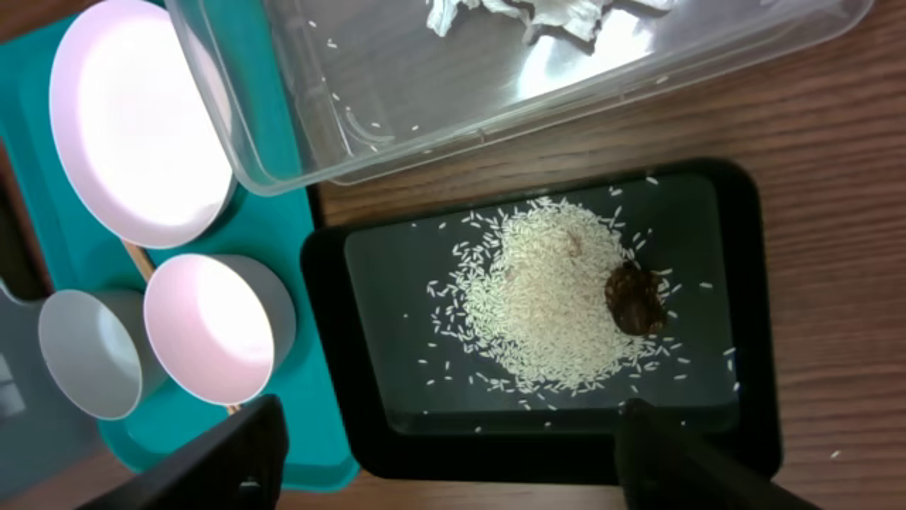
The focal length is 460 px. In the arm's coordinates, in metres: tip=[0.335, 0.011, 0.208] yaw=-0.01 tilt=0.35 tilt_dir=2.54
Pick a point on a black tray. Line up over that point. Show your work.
Black tray: pixel (373, 262)
Where the gripper would land: (547, 232)
Gap right in the image ≈ -0.124 m
Gap up in the image ≈ -0.030 m
Image right, in the arm's axes = (cos(yaw), sin(yaw)) = (cos(-0.01), sin(-0.01)) = (1.000, -0.010)
Image up, in the arm's axes = (-sin(yaw), cos(yaw)) = (0.010, 1.000)
Move = gap right · image right + gap up · image up = -0.124 · (1.000, -0.010) + (-0.030) · (0.010, 1.000) = (-0.124, -0.029) m
New position = tip + move = (0.335, 0.011) + (-0.124, -0.029) = (0.211, -0.018) m
Distance to move = √((-0.124)² + (-0.029)²) = 0.127 m
Lined up before moving (within 0.02 m)? 0.127 ≥ 0.02, so no
